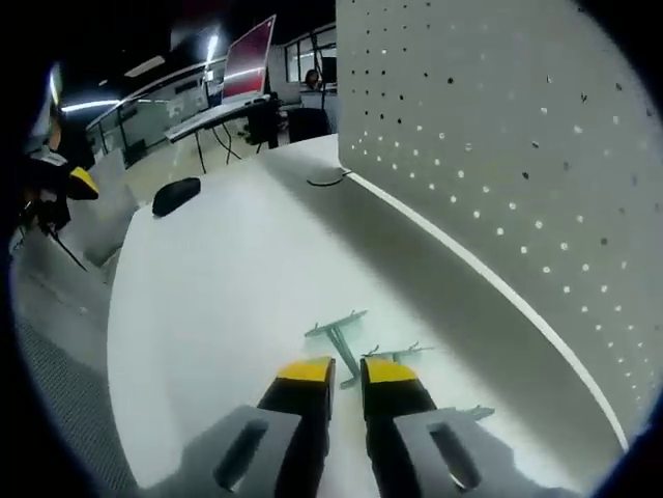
Question: Let me know the depth of the white table at 207,291. Roughly is fine.
Answer: 169 mm.

Question: Depth of the upright white pegboard mounting plate at 497,135 from the viewer? Roughly is fine.
Answer: 111 mm.

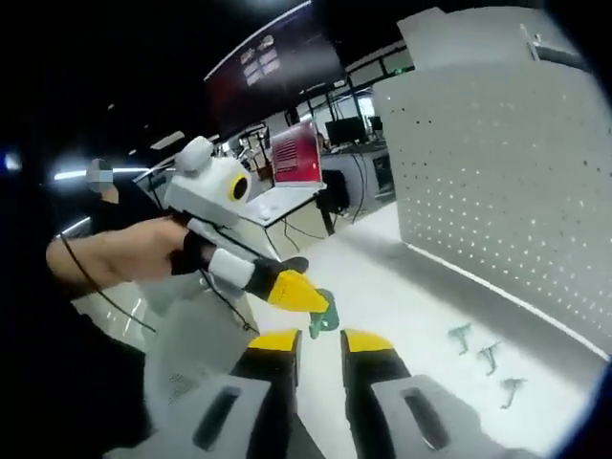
Question: Let me know the depth of the red-lit laptop at 296,153. Roughly is fine.
Answer: 723 mm.

Question: Depth of the surface at 334,129 from the viewer? Roughly is fine.
Answer: 2629 mm.

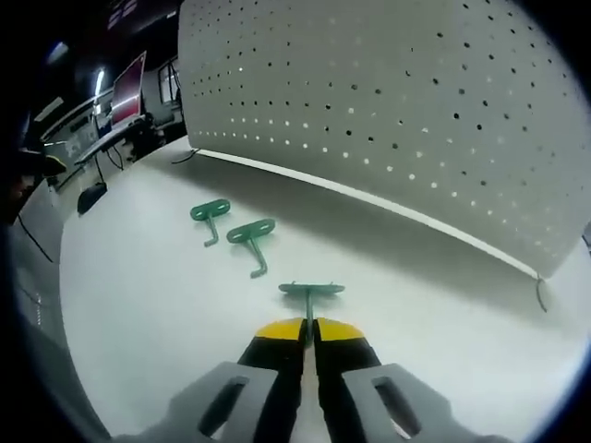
Question: Let me know the depth of the plate at 397,111. Roughly is fine.
Answer: 146 mm.

Question: Depth of the surface at 196,275 from the viewer? Roughly is fine.
Answer: 143 mm.

